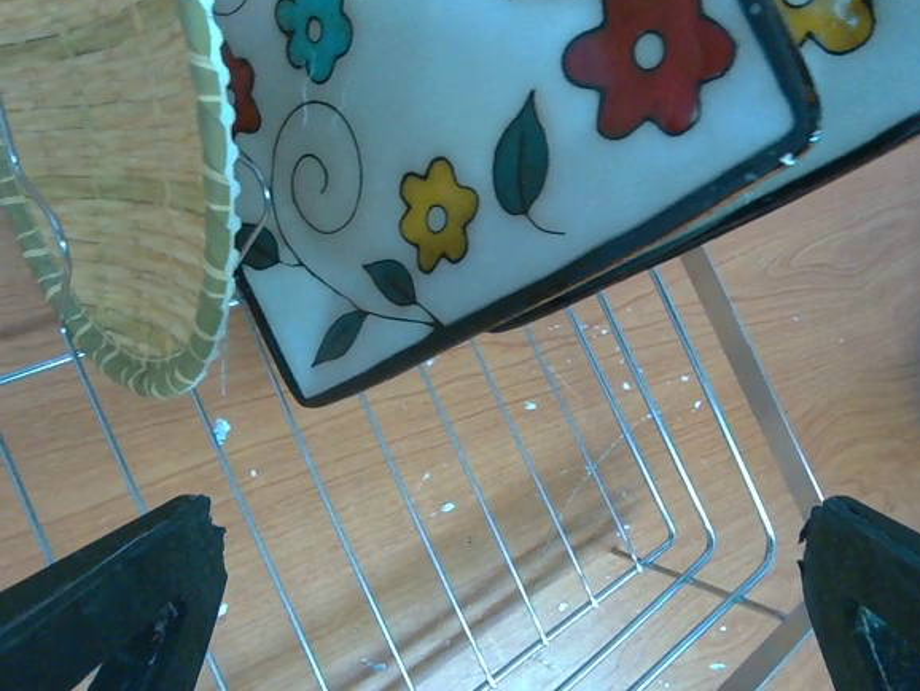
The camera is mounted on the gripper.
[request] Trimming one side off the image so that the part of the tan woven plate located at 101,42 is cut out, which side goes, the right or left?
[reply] Left
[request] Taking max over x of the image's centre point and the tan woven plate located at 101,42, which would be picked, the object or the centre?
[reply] The centre
